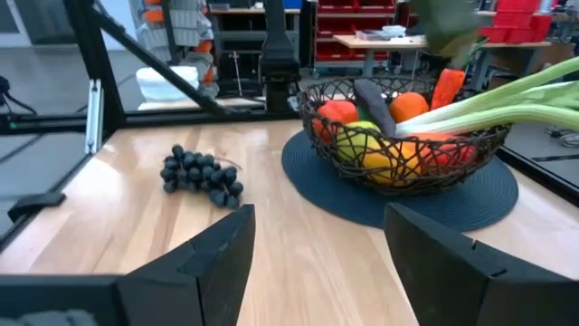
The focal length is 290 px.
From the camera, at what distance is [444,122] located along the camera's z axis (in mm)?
420

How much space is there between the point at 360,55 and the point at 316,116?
3.608 metres

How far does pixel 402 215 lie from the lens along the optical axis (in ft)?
0.299

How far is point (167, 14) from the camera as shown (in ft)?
7.009

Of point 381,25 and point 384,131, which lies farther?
point 381,25

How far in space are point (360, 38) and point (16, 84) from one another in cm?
404.0

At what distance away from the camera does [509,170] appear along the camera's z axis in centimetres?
46.6

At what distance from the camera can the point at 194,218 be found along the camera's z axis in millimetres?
373

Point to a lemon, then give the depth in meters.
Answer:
(384, 162), 0.356 meters

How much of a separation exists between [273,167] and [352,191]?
0.452 ft

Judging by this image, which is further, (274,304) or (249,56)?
(249,56)

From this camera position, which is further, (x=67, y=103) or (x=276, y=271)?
(x=67, y=103)

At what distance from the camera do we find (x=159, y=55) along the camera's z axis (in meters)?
2.284

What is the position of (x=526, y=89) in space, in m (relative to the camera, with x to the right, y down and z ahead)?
(0.290, -0.092, 0.355)

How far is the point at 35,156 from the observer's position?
1.792 feet

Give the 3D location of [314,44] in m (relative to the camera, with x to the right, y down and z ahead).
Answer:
(0.294, -1.457, 3.564)

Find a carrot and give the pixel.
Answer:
(445, 86)

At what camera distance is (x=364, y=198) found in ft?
1.322

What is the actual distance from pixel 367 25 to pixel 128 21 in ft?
9.261
